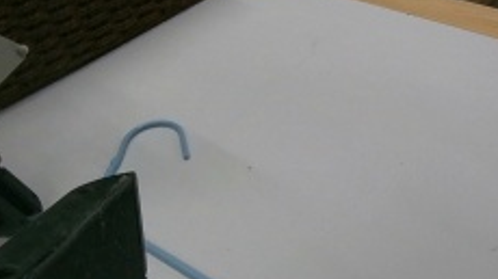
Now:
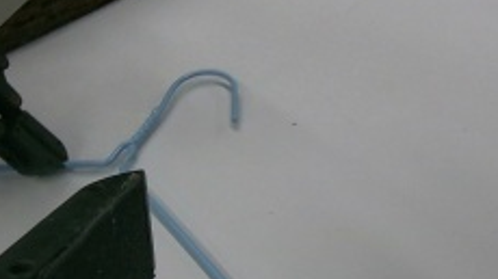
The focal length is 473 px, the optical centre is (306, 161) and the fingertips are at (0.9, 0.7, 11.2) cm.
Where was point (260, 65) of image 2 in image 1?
[217, 117]
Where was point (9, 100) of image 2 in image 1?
out of view
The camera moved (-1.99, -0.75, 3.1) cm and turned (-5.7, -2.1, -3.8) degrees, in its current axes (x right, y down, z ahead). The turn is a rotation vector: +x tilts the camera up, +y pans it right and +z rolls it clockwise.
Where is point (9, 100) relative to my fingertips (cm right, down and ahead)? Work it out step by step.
Match in image 1: out of view, so can't triangulate
Depth by eye ≈ 26.5 cm
Right of the camera ≈ -16.8 cm
Down from the camera ≈ -3.5 cm
From the fingertips = (right, down, depth) − fingertips = (-16.8, -3.5, 26.5) − (0.9, 0.7, 11.2) = (-17.7, -4.2, 15.3) cm
Between the fingers? no
